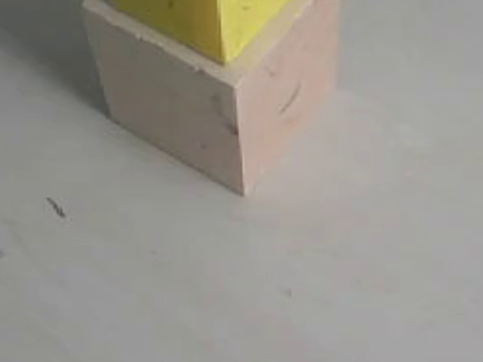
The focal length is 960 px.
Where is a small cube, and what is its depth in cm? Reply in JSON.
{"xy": [225, 118], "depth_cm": 39.8}
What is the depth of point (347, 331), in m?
0.409
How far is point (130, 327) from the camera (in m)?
0.410
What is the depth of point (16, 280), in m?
0.422
